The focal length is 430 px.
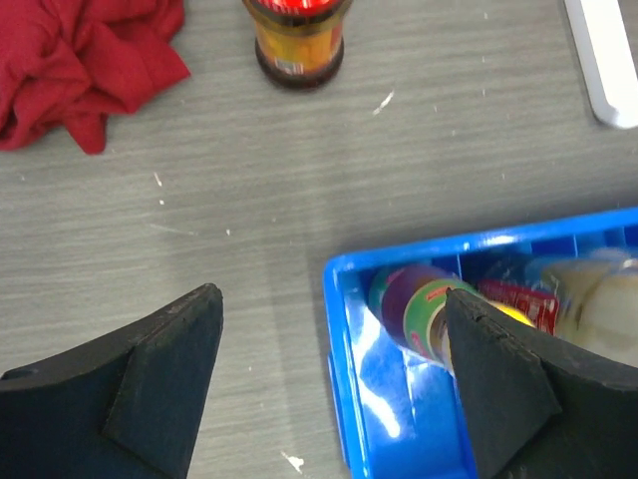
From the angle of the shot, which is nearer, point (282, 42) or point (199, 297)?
point (199, 297)

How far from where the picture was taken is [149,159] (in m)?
0.338

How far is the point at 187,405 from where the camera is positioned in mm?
117

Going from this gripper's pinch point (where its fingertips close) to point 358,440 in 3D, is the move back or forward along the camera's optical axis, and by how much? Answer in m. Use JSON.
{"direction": "forward", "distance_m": 0.109}

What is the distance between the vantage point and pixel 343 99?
1.124 feet

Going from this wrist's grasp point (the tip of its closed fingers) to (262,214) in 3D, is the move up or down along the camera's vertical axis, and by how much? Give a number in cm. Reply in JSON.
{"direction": "up", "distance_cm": 3.9}

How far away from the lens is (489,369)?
0.103 m

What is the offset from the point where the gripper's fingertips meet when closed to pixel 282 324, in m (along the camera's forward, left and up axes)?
(0.191, 0.033, -0.048)

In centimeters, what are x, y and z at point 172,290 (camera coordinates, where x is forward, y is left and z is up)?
(33.8, 11.3, -4.0)

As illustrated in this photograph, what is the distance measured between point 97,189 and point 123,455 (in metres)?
0.298

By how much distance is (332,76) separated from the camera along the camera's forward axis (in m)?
0.327

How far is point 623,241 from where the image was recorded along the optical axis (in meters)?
0.328

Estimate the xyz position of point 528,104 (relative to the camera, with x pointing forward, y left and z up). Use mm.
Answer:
(346, -173, 112)

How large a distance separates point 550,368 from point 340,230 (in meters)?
0.270

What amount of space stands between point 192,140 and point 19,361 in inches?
8.43

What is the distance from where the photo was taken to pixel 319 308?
13.42 inches

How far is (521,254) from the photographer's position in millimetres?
269

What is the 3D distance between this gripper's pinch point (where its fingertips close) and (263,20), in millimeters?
164

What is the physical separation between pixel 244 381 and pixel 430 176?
8.64 inches

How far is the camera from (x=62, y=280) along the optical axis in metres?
0.337

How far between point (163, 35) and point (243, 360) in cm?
25.3

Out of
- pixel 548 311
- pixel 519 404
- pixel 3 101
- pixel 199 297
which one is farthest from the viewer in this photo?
pixel 3 101

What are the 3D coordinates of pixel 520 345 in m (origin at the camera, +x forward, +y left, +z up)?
(0.087, -0.042, -0.022)

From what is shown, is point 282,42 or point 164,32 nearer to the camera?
point 282,42

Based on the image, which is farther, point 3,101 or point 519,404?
point 3,101

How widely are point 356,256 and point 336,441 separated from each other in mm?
173

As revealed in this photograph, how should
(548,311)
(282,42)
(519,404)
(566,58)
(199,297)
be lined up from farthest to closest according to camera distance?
1. (566,58)
2. (282,42)
3. (548,311)
4. (199,297)
5. (519,404)
